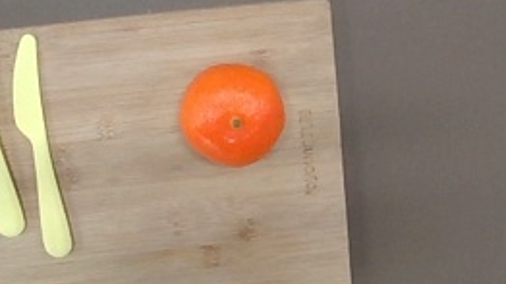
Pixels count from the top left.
the orange at x=234, y=116 width across (cm): 7.4
dist the cutting board at x=178, y=232 to the orange at x=234, y=116 (cm): 12.5
